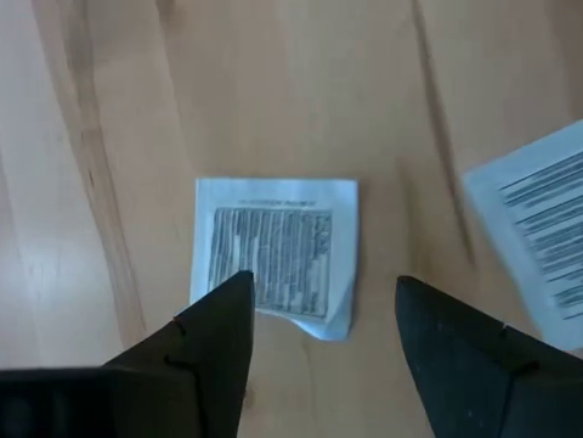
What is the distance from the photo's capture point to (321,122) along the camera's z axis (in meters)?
0.128

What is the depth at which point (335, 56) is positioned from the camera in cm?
12.5

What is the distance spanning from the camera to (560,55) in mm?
108

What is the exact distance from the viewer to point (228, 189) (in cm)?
13.7

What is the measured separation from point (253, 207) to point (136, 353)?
77mm

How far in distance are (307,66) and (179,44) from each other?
4.9cm

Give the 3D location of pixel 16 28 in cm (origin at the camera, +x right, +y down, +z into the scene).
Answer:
(-11.5, -7.9, 16.3)

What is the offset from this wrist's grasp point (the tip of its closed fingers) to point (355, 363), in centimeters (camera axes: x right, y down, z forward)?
(1.0, 2.7, 1.8)

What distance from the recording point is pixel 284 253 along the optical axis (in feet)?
0.432

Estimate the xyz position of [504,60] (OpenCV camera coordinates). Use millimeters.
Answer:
(61, -45, 112)

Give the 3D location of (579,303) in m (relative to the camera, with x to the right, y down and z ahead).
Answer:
(0.080, 0.023, 0.107)

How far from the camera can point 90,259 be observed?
0.513 ft

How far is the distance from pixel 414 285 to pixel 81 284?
13.1 centimetres

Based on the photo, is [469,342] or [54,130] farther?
[54,130]

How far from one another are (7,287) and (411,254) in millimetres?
169

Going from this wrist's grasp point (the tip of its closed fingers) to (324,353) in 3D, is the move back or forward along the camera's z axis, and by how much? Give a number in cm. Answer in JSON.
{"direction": "forward", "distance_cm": 2.1}

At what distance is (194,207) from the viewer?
142mm

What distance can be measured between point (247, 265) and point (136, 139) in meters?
0.064

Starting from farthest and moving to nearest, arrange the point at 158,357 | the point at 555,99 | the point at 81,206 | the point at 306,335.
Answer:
the point at 81,206, the point at 306,335, the point at 555,99, the point at 158,357

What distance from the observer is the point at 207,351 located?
65 mm

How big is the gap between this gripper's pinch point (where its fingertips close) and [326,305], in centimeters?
2.1

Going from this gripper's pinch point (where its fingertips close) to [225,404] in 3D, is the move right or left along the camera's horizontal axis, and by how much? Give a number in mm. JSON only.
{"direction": "left", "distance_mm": 24}

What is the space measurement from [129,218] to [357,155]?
3.51 inches

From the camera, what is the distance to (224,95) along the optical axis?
0.450 feet

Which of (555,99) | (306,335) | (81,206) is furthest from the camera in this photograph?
(81,206)

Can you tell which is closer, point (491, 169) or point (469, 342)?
point (469, 342)

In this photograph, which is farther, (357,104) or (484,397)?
(357,104)
